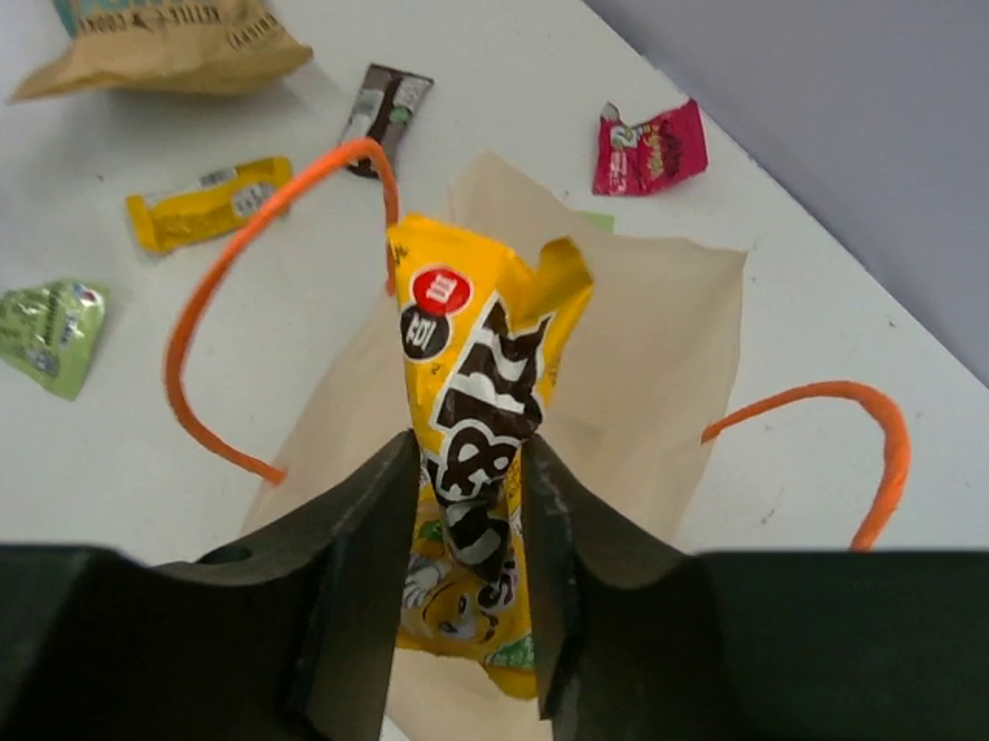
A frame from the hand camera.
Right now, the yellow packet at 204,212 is 44.8cm from the gripper tips.
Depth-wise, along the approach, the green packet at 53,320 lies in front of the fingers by 23.5cm.
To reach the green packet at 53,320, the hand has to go left.
